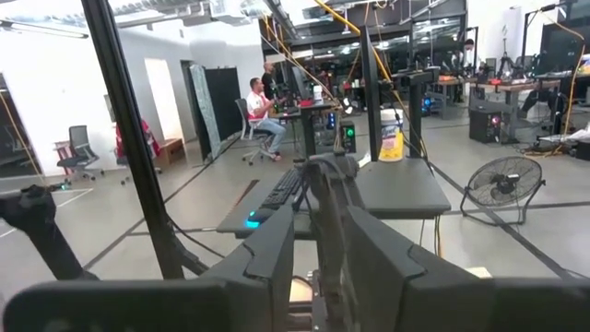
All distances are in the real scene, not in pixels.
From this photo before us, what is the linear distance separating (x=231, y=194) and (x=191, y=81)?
2759mm

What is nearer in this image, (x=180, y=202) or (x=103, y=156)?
(x=180, y=202)

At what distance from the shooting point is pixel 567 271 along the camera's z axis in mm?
1895

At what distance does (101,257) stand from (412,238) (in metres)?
2.760

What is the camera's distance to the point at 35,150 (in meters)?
4.787

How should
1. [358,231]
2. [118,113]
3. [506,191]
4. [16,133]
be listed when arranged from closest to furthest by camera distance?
[358,231]
[118,113]
[506,191]
[16,133]

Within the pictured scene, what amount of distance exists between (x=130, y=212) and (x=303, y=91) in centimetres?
263.2

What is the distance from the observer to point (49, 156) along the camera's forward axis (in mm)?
4893

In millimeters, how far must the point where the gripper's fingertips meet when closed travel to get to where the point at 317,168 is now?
381

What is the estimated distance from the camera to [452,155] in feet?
13.679

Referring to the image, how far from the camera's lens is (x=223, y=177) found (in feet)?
15.069

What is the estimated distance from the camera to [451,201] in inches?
116.71

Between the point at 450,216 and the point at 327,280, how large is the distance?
2525mm

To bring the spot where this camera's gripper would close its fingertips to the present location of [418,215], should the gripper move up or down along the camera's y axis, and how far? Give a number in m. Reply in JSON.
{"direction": "down", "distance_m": 0.123}

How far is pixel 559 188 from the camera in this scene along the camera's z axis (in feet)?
9.639

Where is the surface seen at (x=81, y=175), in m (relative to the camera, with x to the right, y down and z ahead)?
(-3.743, 0.136, 5.242)

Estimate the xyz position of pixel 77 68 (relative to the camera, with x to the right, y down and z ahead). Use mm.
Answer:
(-3600, -1666, 4949)

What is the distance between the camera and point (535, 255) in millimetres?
2074

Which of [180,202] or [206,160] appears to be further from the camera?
[206,160]

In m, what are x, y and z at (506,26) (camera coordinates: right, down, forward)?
(3.441, -2.276, 4.733)

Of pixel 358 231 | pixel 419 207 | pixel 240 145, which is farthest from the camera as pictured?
pixel 240 145

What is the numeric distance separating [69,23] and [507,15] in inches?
272.07

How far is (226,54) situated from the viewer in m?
5.712

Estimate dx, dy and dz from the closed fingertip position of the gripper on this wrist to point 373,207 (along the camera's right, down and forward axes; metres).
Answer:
(0.242, 0.102, 0.814)

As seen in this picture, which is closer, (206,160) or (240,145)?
(206,160)

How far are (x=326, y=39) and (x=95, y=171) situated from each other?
15.926 feet

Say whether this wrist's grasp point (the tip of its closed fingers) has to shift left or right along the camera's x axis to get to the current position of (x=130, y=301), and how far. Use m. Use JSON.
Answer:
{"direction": "left", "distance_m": 0.029}
